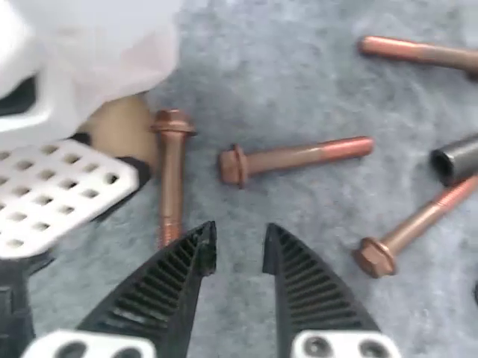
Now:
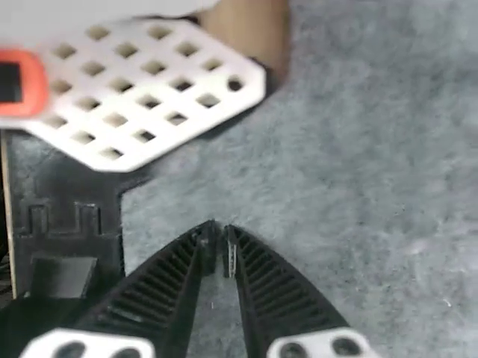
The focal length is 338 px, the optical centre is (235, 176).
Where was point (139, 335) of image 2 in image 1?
on the gripper
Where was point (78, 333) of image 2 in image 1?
on the gripper
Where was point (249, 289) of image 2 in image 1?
on the gripper
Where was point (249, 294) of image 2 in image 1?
on the gripper
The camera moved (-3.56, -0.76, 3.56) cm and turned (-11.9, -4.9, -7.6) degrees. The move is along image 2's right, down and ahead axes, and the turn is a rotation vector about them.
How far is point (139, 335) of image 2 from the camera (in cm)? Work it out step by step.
Same point in image 1: it moves with the camera, so can't triangulate
Estimated depth ≈ 7.8 cm
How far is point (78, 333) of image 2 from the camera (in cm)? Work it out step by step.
Same point in image 1: it moves with the camera, so can't triangulate
Estimated depth ≈ 7.3 cm
